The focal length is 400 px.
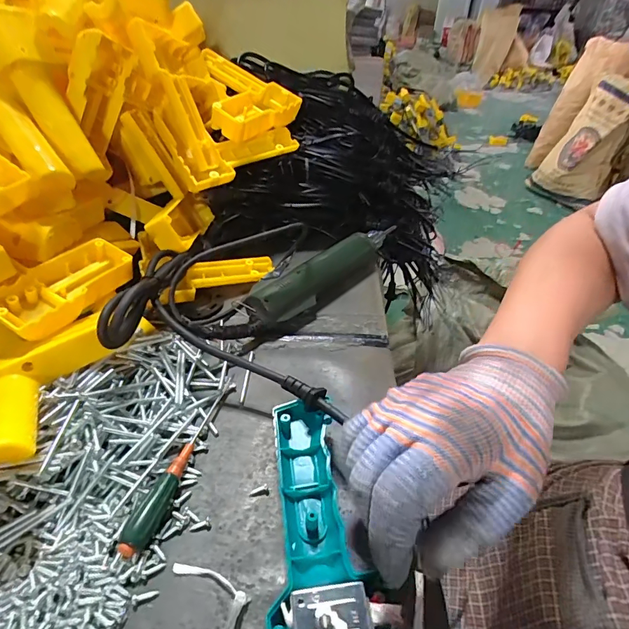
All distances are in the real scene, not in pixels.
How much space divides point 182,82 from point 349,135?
244 mm

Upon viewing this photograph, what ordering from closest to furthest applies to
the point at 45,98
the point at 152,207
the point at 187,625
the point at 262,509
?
1. the point at 187,625
2. the point at 262,509
3. the point at 45,98
4. the point at 152,207

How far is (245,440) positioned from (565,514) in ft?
0.858

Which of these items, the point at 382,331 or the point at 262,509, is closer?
the point at 262,509

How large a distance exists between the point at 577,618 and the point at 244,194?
0.488 m

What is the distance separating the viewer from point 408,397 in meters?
0.214

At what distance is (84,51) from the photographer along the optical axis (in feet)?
1.160

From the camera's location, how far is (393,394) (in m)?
0.229

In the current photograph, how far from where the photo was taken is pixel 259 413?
0.331 metres

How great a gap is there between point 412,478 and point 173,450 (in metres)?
0.202

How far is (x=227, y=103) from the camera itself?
1.477 feet

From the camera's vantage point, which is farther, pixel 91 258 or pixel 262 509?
pixel 91 258

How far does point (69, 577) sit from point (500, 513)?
0.775 ft

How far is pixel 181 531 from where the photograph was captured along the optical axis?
10.11 inches

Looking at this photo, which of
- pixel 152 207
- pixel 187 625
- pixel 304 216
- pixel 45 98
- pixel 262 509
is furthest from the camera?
pixel 304 216

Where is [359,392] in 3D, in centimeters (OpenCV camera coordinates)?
(3.9, 6.8, 34.6)

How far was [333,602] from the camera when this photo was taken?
196 mm

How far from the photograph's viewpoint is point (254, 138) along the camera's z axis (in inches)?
18.69

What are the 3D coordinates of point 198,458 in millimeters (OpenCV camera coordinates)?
(-86, 107, 298)

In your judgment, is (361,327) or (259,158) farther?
(259,158)

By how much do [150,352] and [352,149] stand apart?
0.406 m

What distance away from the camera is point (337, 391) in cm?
35.1

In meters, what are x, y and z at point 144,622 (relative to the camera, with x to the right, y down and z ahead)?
(-0.094, 0.171, 0.222)
